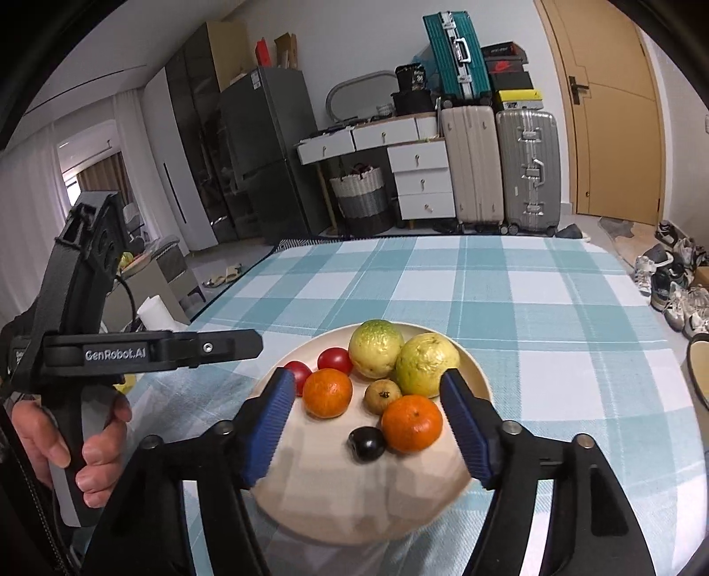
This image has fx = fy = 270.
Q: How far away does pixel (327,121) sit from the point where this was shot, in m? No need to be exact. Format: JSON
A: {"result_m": 1.82}
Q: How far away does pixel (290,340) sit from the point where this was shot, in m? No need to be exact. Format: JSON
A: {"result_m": 0.31}
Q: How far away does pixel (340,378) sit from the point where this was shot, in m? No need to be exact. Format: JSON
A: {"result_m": 0.20}
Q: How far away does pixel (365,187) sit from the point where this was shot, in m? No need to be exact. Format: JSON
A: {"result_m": 1.60}
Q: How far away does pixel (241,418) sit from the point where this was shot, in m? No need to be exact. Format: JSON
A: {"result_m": 0.08}
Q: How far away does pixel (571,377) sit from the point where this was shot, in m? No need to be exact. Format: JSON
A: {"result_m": 0.18}
